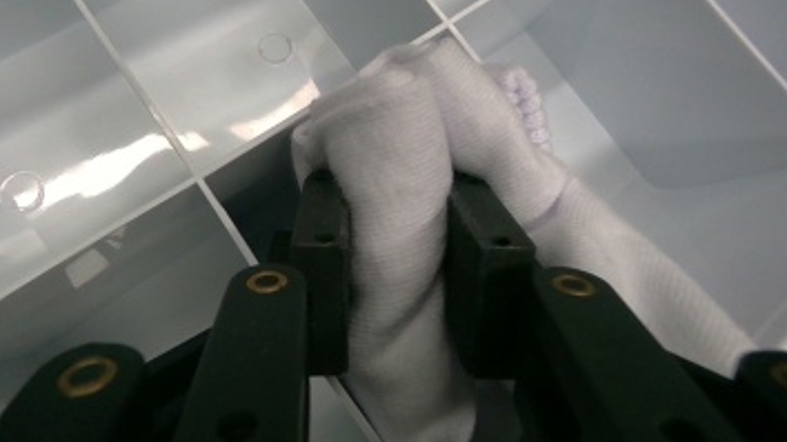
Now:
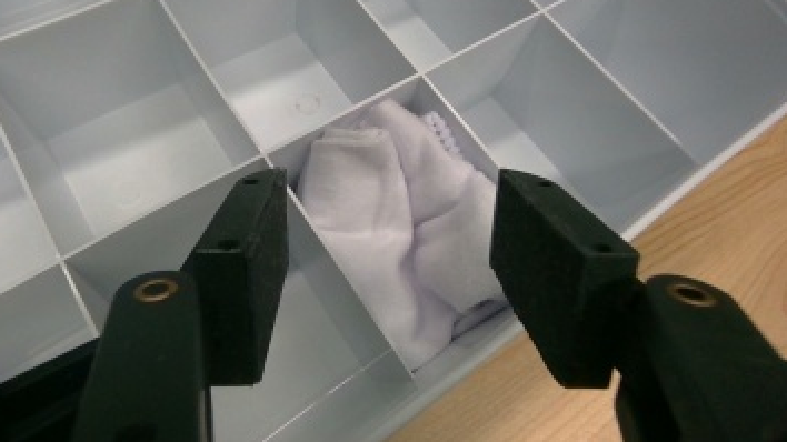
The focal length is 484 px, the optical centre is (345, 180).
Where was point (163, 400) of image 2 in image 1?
on the gripper
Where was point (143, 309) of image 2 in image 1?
on the gripper
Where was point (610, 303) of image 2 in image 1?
on the gripper
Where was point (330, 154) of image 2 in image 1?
moved
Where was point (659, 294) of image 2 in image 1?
on the gripper
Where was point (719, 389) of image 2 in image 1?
on the gripper
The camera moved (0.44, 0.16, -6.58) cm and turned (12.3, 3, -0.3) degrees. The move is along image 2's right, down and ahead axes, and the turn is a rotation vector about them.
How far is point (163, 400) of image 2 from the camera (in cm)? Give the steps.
Same point in image 1: it moves with the camera, so can't triangulate
Estimated depth ≈ 4.9 cm
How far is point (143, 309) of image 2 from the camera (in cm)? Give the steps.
Same point in image 1: it moves with the camera, so can't triangulate
Estimated depth ≈ 6.2 cm
